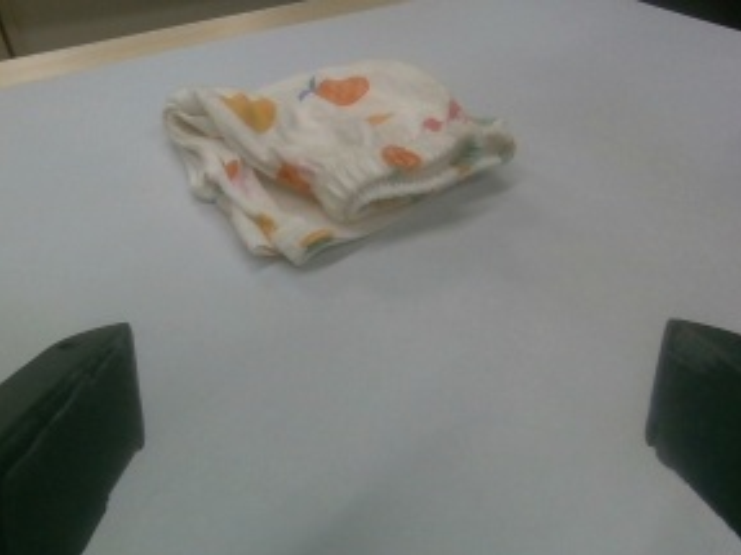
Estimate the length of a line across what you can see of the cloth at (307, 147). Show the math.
Real span ≈ 13.9 cm
Edges: (197, 195), (446, 88)
Apparent span = √((446 - 197)² + (195 - 88)²) = 271 px
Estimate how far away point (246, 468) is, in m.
0.165
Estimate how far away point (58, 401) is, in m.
0.070
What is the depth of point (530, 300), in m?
0.221
